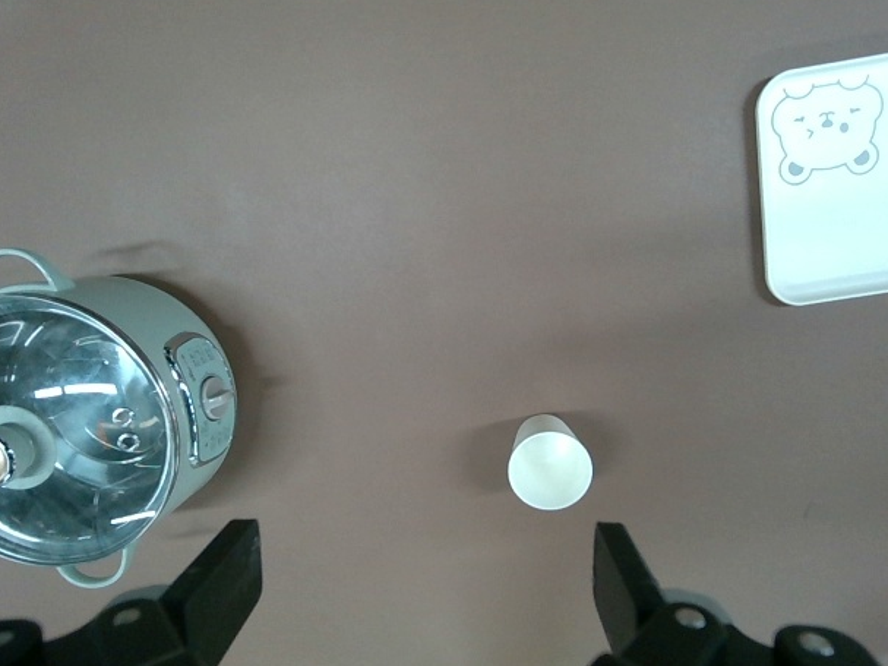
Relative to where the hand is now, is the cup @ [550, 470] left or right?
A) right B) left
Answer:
A
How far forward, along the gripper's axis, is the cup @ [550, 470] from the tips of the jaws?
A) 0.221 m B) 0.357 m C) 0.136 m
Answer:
B
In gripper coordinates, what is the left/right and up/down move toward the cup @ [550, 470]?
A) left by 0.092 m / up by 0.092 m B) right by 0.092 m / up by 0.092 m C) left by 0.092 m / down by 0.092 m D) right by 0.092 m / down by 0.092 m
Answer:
D
